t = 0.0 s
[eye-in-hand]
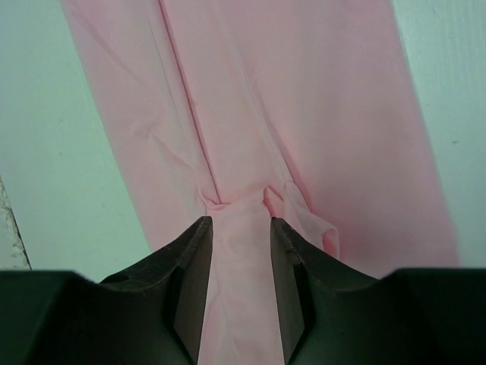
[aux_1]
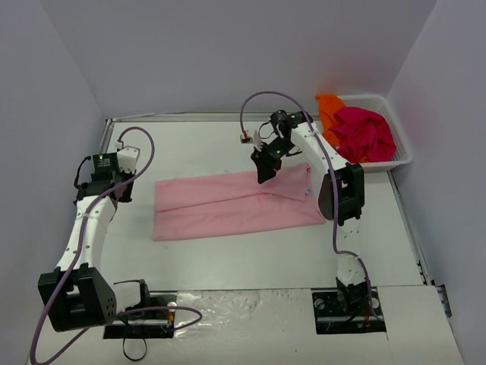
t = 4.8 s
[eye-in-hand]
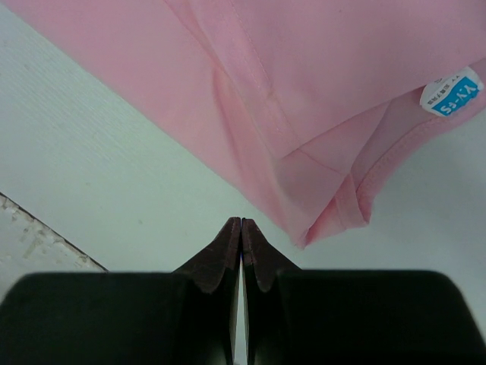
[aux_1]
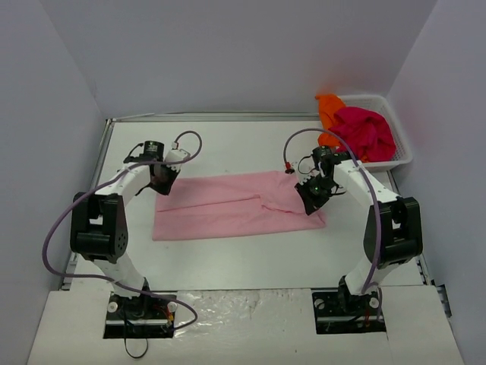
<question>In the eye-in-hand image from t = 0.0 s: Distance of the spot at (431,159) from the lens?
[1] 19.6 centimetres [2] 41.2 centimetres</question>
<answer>[1]</answer>
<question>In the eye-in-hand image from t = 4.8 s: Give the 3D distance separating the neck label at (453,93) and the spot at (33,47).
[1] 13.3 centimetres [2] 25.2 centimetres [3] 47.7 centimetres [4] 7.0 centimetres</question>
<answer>[2]</answer>
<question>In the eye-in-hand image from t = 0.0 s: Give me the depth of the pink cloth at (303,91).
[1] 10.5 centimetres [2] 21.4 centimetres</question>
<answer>[2]</answer>
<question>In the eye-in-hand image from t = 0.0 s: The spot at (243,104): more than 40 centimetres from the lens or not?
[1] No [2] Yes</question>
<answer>[1]</answer>
